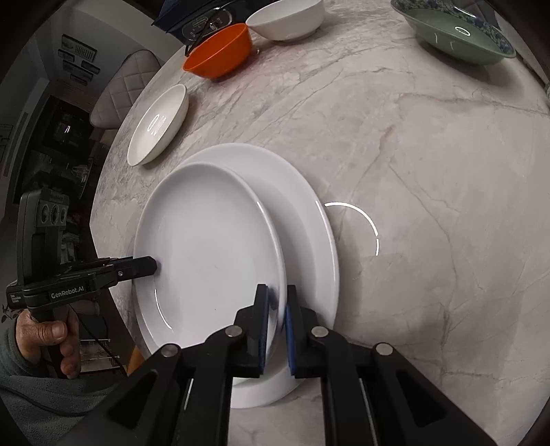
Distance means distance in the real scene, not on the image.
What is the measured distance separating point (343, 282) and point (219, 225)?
9.9cm

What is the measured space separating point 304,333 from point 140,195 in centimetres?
30.9

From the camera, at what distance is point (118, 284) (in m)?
0.27

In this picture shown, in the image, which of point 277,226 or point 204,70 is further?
point 204,70

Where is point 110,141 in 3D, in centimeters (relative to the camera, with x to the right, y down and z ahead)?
(-190.1, -110.9, 166.6)

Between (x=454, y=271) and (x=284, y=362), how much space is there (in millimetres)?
123

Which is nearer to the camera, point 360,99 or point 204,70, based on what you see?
point 360,99

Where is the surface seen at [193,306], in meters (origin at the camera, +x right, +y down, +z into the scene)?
(-0.072, 0.059, 0.166)

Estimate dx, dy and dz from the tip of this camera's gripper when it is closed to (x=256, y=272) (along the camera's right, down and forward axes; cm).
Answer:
(-1.4, -1.3, 1.1)

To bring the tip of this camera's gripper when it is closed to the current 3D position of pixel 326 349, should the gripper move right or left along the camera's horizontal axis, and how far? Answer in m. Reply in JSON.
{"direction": "right", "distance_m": 0.018}

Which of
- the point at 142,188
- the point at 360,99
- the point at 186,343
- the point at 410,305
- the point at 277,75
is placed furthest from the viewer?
the point at 142,188

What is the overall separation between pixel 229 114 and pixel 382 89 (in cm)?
16.4

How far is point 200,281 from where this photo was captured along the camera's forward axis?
0.17 meters

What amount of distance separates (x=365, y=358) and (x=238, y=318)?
0.189 ft

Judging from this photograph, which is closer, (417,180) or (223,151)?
(417,180)

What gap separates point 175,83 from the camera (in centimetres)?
32.2

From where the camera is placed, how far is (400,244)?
11.5 cm

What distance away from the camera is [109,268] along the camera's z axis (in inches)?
5.73

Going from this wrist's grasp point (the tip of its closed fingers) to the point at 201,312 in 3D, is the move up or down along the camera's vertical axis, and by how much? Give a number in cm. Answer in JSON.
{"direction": "down", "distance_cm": 2.6}

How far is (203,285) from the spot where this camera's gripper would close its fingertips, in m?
0.07

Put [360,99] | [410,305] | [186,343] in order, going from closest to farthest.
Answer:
[410,305]
[360,99]
[186,343]

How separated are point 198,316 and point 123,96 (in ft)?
3.83

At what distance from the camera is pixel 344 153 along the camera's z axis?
0.461 ft

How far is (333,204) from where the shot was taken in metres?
0.14

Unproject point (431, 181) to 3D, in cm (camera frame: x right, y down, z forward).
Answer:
(10.4, -3.8, 10.9)

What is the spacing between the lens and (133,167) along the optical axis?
1.019ft

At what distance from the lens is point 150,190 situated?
10.06 inches
